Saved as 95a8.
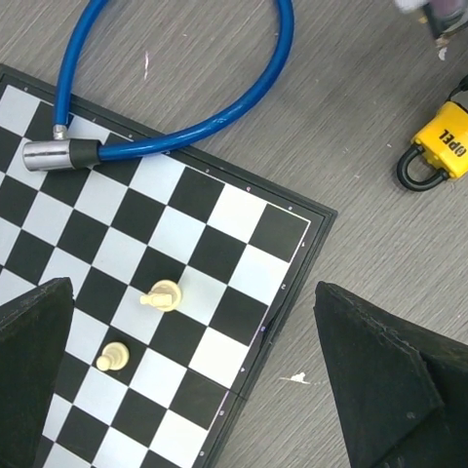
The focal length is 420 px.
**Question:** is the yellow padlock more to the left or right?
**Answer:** right

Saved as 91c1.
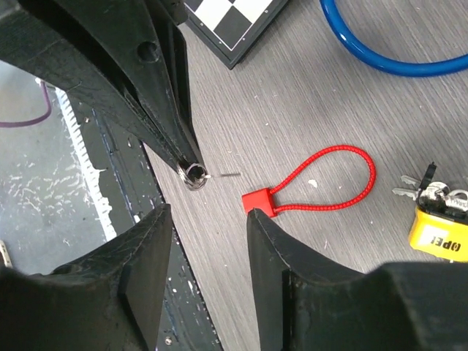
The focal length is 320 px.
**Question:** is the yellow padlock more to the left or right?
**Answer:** right

